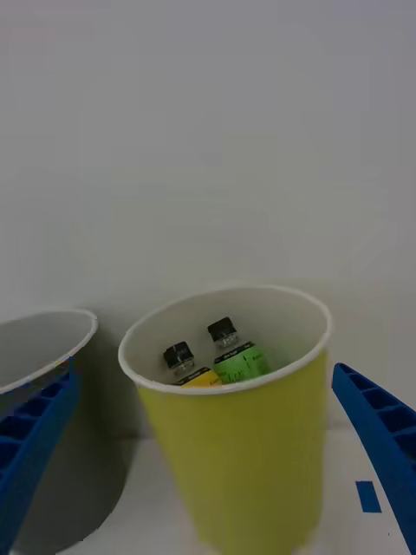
The surface at (390, 231) and the light green bin near (243, 443): which of them is farther from the lens?
=> the surface at (390, 231)
The surface at (321, 484) and the surface at (130, 448): which of them is farther from the lens?
=> the surface at (130, 448)
The surface at (106, 62) and the surface at (151, 391): which of them is farther from the lens?
=> the surface at (106, 62)
